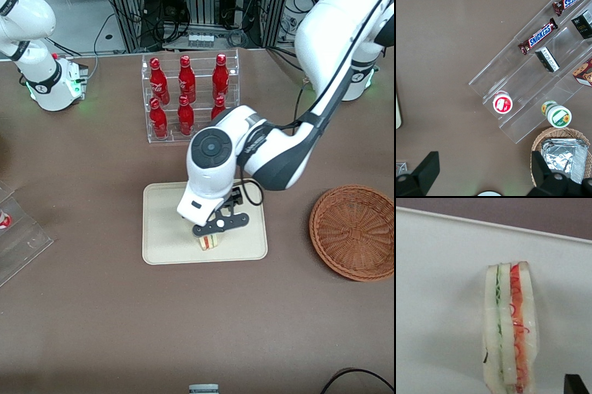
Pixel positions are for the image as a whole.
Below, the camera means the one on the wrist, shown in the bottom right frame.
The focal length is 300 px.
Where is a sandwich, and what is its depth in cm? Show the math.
Position in the image: (511, 336)
Opposite edges: (482, 334), (537, 333)
Apparent size = √((537 - 482)² + (334 - 333)²) = 55 px
True size ≈ 5.6 cm
Distance = focal length · true size / apparent size = 300 · 5.6 / 55 = 30.5 cm
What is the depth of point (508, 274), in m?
0.327
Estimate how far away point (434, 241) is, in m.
0.341
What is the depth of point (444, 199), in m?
0.334
